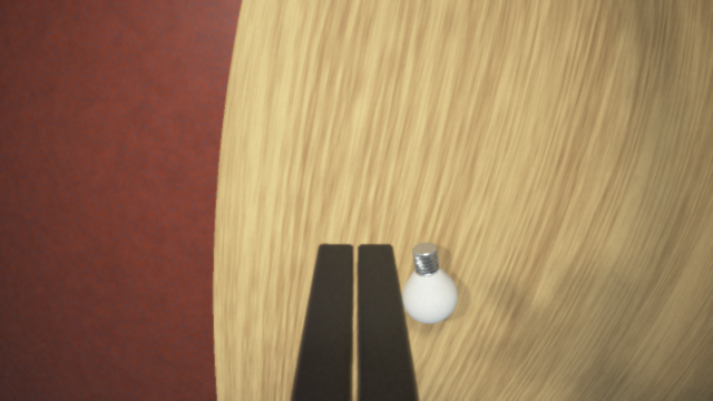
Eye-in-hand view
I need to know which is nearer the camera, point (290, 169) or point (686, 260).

point (290, 169)

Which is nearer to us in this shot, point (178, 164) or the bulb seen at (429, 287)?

the bulb seen at (429, 287)

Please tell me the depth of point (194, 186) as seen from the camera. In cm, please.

116.1cm

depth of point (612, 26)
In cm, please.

20.3cm

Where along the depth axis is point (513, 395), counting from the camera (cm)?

32.9cm

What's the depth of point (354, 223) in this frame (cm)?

24.9cm

